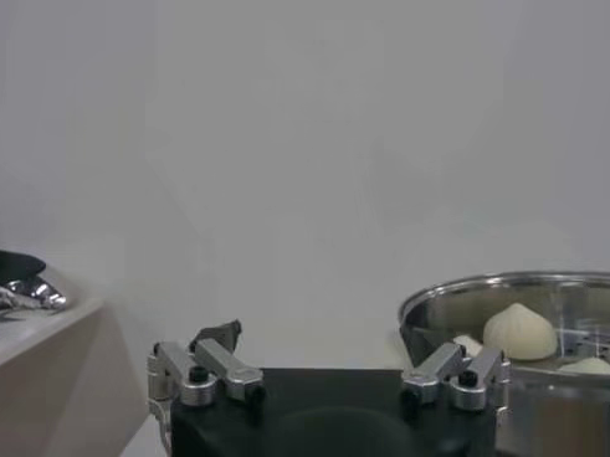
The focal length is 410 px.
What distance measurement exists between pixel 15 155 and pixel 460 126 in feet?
2.556

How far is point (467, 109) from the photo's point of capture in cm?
68.4

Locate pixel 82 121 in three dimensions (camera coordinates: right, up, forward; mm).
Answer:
(-387, 187, 709)

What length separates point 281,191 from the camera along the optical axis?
0.711 metres

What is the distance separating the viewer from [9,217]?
736mm

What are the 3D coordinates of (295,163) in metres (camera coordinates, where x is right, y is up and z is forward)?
(-0.017, 0.112, 0.704)

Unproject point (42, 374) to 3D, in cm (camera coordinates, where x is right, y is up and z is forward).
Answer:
(-50.0, -27.8, 77.3)

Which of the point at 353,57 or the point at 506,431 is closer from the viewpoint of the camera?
the point at 506,431

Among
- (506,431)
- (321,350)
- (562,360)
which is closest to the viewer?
(506,431)

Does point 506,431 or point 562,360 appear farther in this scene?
point 562,360

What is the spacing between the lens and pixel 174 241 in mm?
729

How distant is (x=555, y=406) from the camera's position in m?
0.264

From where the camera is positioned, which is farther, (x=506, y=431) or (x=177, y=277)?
(x=177, y=277)

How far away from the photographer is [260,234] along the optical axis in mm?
722

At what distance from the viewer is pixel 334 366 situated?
0.769 m

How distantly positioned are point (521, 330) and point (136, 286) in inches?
24.45

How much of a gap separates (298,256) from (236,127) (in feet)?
0.812

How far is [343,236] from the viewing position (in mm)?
718

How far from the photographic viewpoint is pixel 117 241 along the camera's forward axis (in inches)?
28.85

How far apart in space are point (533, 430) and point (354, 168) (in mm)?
497

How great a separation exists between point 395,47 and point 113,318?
690 mm

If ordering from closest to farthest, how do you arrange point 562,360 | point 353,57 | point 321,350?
point 562,360 < point 353,57 < point 321,350

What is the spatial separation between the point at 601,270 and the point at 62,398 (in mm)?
1021
